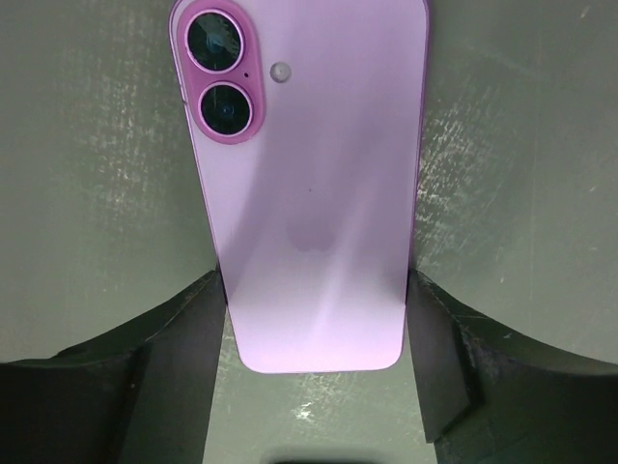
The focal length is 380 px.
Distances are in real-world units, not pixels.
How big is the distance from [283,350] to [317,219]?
63mm

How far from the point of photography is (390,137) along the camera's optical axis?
0.117 metres

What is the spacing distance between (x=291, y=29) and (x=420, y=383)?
0.117 meters

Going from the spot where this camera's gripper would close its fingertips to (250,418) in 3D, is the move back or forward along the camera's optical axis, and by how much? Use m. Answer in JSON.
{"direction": "forward", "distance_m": 0.046}

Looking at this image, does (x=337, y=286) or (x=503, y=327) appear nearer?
(x=503, y=327)

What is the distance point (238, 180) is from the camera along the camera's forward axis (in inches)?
4.79

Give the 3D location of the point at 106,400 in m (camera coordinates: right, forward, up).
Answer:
(-0.036, 0.064, -0.029)

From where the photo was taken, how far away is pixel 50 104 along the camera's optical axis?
0.385 ft

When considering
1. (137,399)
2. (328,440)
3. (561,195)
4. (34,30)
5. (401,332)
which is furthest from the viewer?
(328,440)

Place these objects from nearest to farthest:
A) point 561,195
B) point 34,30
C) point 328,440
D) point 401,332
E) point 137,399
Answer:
point 137,399 < point 34,30 < point 561,195 < point 401,332 < point 328,440

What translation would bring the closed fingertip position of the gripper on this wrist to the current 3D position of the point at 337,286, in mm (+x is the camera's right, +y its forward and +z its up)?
(8, -6, -1)

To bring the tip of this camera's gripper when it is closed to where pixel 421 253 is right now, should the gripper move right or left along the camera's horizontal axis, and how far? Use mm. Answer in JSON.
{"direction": "right", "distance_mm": 40}

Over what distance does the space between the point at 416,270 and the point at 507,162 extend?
4.9 cm

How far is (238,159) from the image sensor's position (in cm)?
11.8

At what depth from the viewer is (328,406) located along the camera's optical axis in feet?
0.621

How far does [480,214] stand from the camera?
0.134 meters

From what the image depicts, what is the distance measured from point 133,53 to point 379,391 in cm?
17.2

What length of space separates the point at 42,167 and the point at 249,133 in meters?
0.076

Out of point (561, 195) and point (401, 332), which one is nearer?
point (561, 195)

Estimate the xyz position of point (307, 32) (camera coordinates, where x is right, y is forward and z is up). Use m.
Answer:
(-0.002, 0.101, 0.054)

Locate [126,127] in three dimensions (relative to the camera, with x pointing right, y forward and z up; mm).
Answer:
(-60, 120, 34)

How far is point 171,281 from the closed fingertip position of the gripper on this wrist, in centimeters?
5.8

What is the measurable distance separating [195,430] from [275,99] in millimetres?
99

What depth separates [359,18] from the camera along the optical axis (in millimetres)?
100

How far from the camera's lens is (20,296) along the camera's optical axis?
15.6cm

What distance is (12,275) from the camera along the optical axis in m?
0.151

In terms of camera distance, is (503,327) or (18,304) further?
(18,304)
